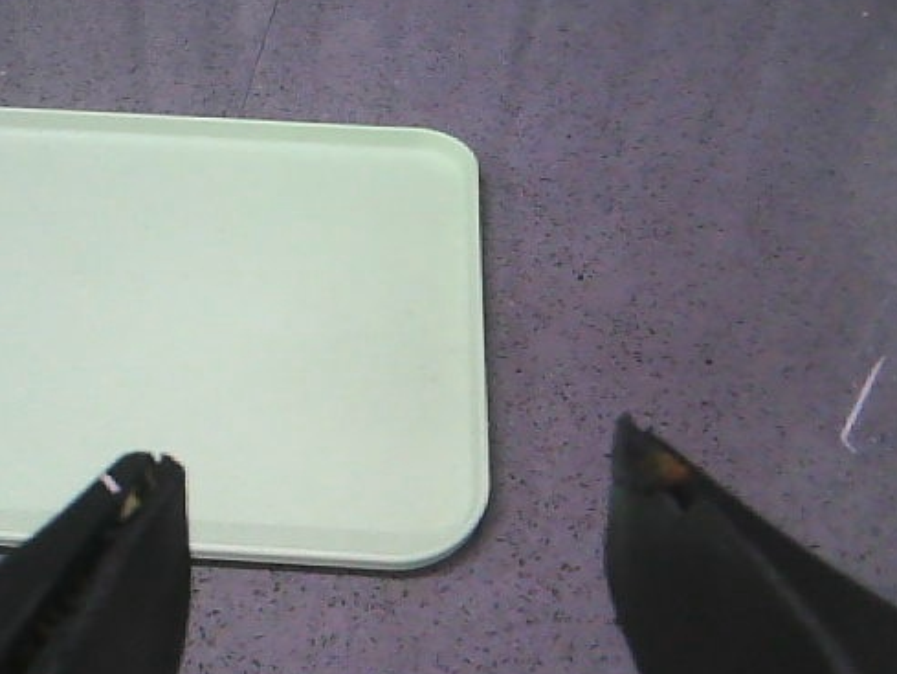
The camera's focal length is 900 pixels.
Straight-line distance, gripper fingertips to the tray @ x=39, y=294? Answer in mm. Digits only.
337
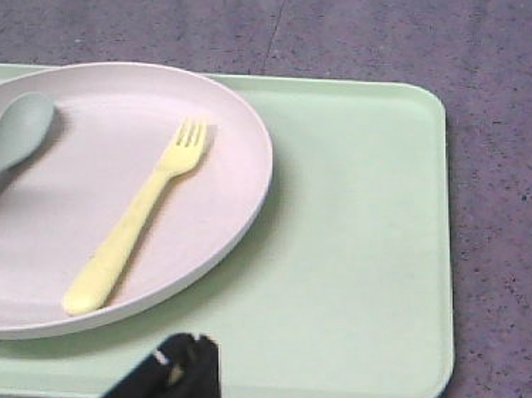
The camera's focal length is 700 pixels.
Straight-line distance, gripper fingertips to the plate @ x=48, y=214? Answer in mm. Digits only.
352
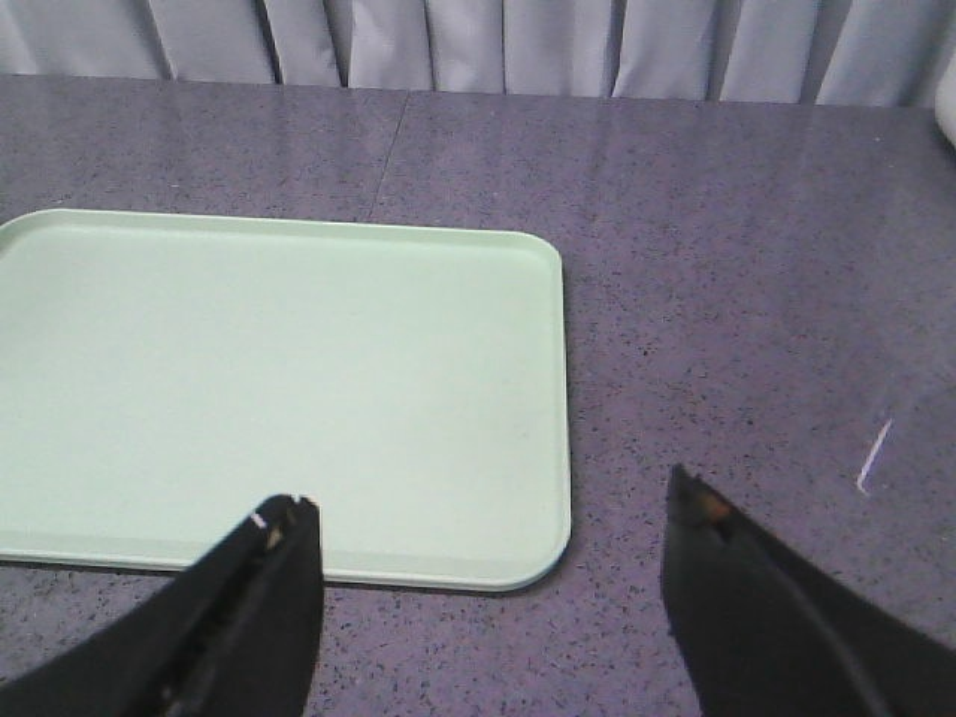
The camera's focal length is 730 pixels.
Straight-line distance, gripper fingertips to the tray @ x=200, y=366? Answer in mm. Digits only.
337
